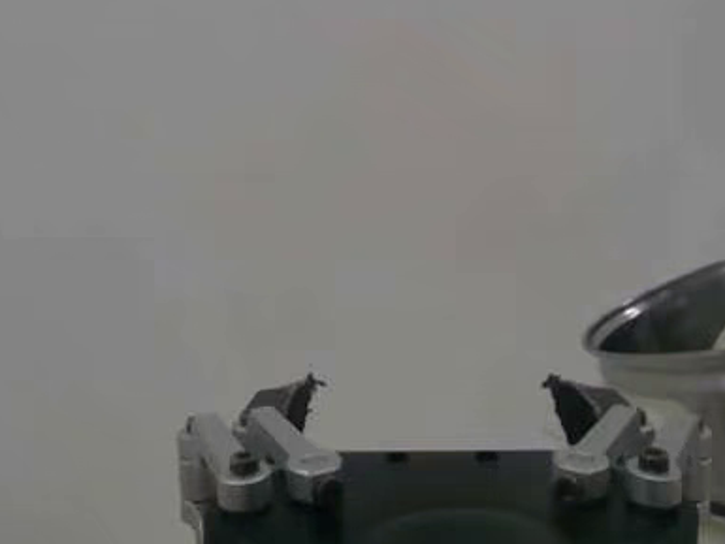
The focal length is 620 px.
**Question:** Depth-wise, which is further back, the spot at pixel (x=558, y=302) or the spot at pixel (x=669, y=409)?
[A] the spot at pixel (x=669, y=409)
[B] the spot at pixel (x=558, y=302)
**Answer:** [B]

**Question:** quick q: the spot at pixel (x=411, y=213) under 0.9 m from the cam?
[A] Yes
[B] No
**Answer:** [A]

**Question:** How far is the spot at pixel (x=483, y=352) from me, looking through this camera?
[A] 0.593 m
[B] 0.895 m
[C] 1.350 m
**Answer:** [A]

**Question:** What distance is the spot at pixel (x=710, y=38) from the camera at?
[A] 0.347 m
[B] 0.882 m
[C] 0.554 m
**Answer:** [C]

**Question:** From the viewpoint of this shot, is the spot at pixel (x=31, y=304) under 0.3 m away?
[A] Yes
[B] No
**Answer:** [B]

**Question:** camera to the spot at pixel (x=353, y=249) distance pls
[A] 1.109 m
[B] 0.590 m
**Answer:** [B]

